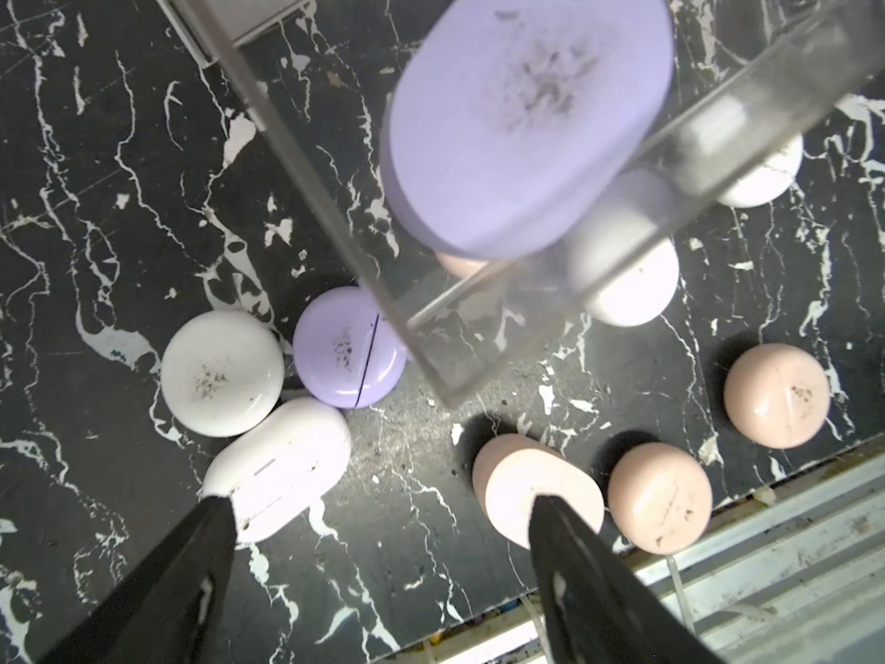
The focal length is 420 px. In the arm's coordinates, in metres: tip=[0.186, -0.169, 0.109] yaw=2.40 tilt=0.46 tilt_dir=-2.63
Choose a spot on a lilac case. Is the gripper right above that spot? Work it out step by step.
Lilac case: at (347, 347)
Where the gripper would land: (356, 404)
Gap right in the image ≈ -0.004 m
Gap up in the image ≈ 0.024 m
Image right, in the arm's axes = (cos(yaw), sin(yaw)) = (cos(2.40), sin(2.40)) = (-0.737, 0.675)
Image up, in the arm's axes = (-sin(yaw), cos(yaw)) = (-0.675, -0.737)
Move = gap right · image right + gap up · image up = -0.004 · (-0.737, 0.675) + 0.024 · (-0.675, -0.737) = (-0.013, -0.020) m
Goal = tip + move = (0.186, -0.169) + (-0.013, -0.020) = (0.173, -0.189) m
Distance to move = √((-0.013)² + (-0.020)²) = 0.024 m
Lined up (within 0.02 m)? 0.024 ≥ 0.02, so no
